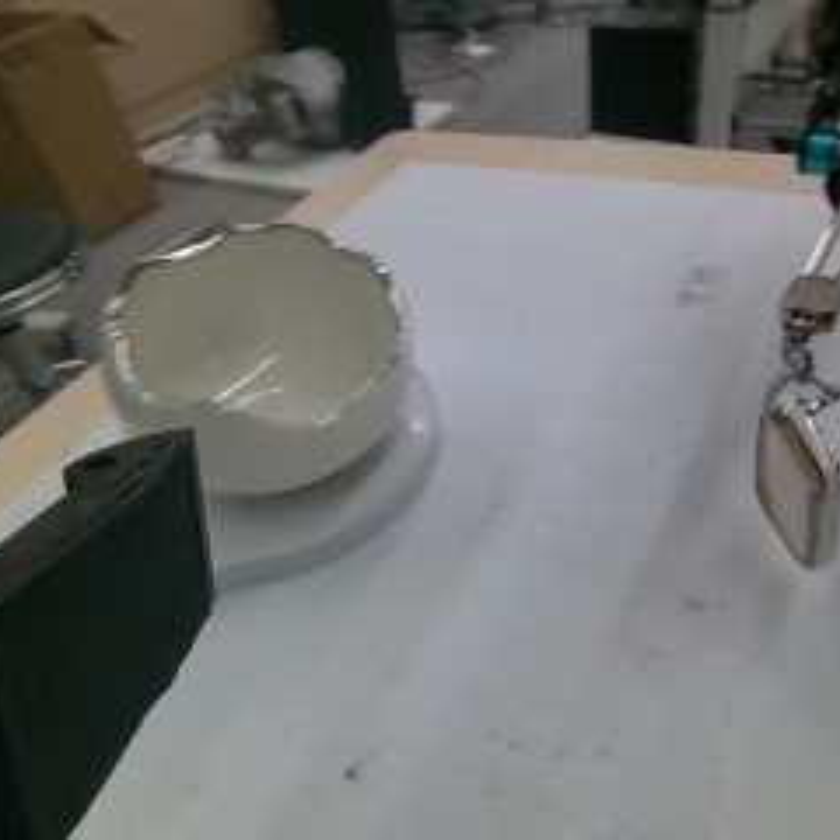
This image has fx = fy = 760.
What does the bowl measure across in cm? Approximately 12.0cm.
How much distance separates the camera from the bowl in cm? The depth is 37.9cm.
